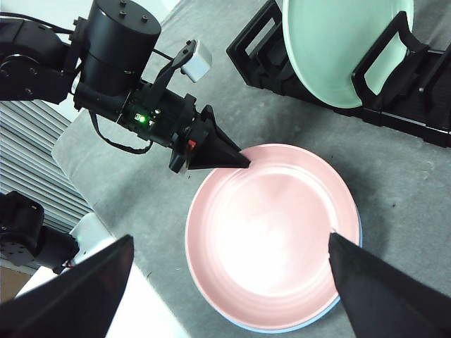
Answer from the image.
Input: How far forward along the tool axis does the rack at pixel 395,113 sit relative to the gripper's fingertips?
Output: Around 261 mm to go.
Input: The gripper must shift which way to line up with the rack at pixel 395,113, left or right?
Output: Right for the rack at pixel 395,113.
